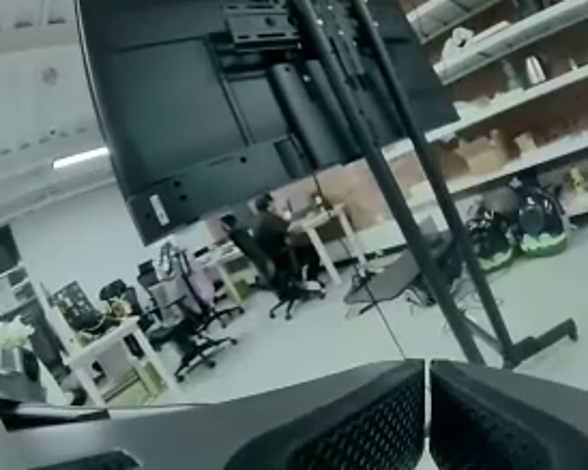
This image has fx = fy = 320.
### Could you figure out which of the spot at column 458, row 286 and the spot at column 376, row 239 is farther away?
spot at column 376, row 239

### I need the actual distance from the spot at column 245, row 177 to the spot at column 222, row 312, not the on-screen one. Give it in meters.
3.9

### the spot at column 492, row 140 or the spot at column 496, row 181 nearer to camera
spot at column 492, row 140

### how far the spot at column 496, row 181 from the spot at column 222, row 243
Give it in meters.
4.4

### The spot at column 222, row 312 or the spot at column 222, row 243: which one is nearer the camera?
spot at column 222, row 312

### Is the spot at column 245, row 177 at less than 1 meter from the camera? Answer yes or no.
yes

